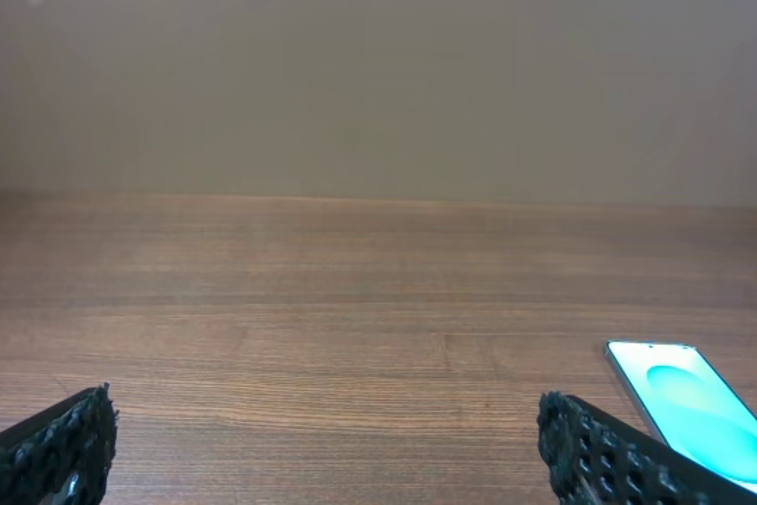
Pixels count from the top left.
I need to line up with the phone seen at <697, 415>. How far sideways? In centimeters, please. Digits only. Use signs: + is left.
-24.1
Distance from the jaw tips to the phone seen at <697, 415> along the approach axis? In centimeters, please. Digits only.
15.3
